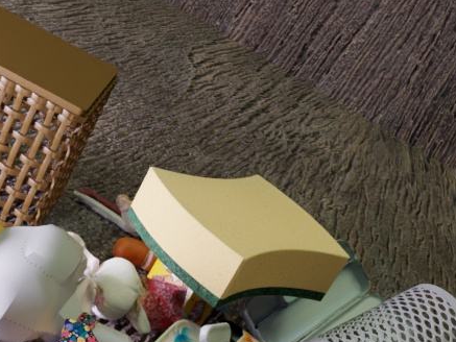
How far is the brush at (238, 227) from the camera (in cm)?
125.1
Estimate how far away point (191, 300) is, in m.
1.27
